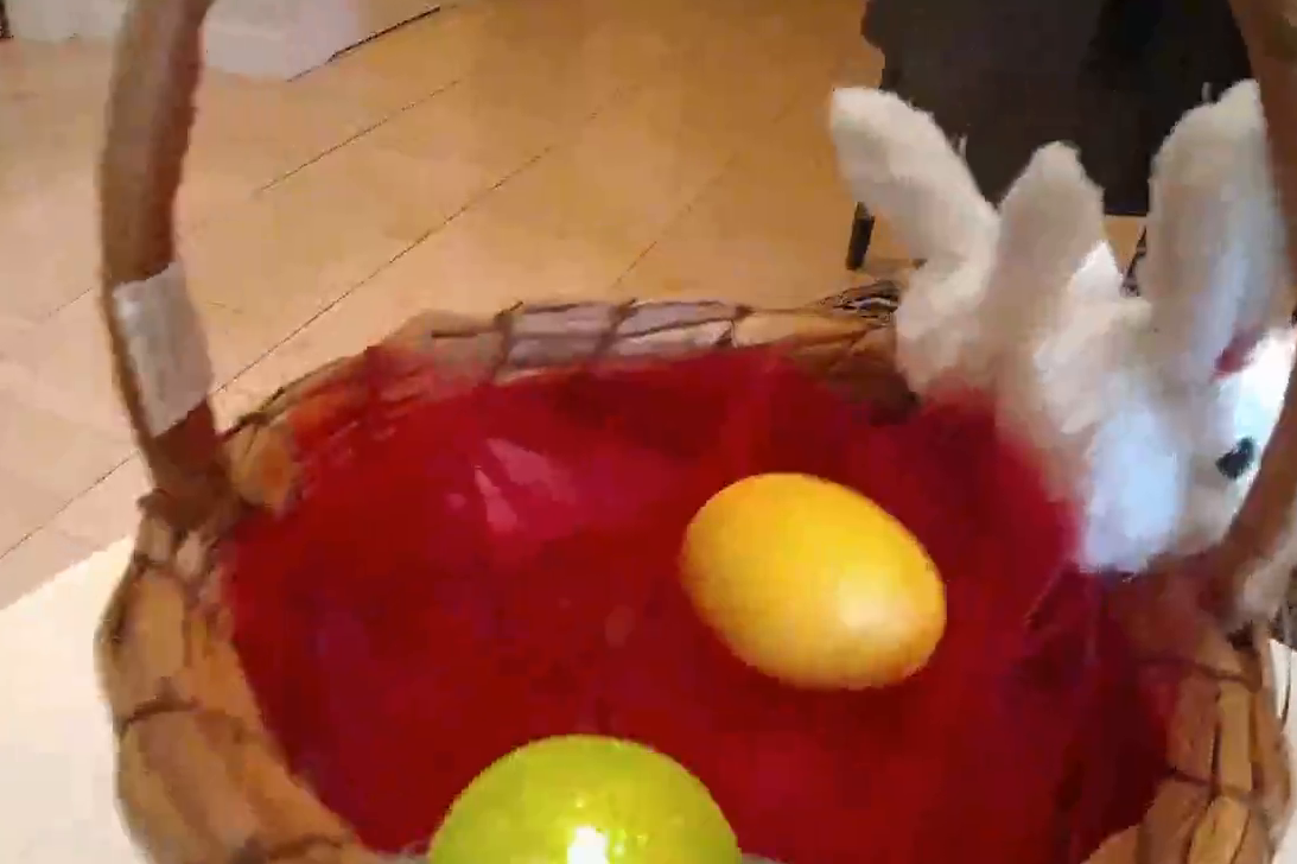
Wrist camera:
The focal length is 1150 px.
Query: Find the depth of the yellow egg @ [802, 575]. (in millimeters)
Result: 216
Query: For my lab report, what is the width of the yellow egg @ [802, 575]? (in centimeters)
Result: 5.3
